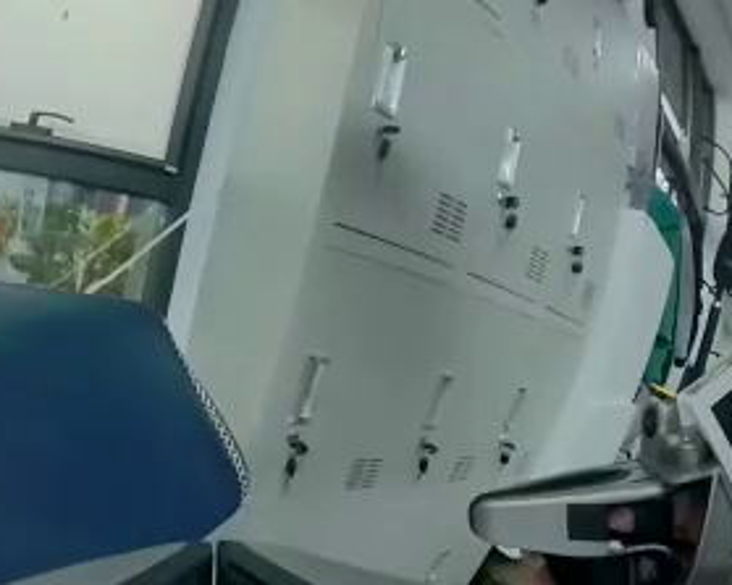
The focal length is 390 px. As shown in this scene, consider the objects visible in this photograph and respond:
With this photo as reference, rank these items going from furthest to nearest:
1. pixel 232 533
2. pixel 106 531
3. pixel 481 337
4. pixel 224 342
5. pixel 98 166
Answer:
pixel 98 166 → pixel 481 337 → pixel 224 342 → pixel 232 533 → pixel 106 531

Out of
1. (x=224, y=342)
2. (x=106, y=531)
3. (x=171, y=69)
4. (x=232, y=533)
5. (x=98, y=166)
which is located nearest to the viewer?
(x=106, y=531)

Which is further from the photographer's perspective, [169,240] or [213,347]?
[169,240]

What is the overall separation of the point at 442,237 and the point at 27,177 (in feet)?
3.581

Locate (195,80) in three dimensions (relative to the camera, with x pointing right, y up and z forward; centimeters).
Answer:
(-45.0, 64.3, 104.0)

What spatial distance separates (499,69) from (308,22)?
34.2cm

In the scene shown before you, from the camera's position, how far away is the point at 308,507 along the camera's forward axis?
0.621 metres

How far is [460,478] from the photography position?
89.4 cm

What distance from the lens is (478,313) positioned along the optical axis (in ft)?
2.560

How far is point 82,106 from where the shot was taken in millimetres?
884

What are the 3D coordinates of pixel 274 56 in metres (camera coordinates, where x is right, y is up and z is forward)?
(-0.156, 0.491, 0.765)

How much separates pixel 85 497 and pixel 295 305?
1.153ft

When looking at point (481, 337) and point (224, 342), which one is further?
point (481, 337)

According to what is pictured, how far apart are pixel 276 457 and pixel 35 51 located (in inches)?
48.09

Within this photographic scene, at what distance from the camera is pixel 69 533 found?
0.285 meters

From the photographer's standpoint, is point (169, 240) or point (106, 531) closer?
point (106, 531)

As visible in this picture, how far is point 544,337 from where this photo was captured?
0.966 metres

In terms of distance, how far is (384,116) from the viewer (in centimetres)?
56.9

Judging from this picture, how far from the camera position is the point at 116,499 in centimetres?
32.2

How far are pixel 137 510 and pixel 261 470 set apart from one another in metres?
0.227

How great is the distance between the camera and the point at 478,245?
0.743 metres

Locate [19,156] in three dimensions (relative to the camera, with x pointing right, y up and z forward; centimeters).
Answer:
(-87.6, 41.3, 77.6)

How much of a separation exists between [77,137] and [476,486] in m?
1.410
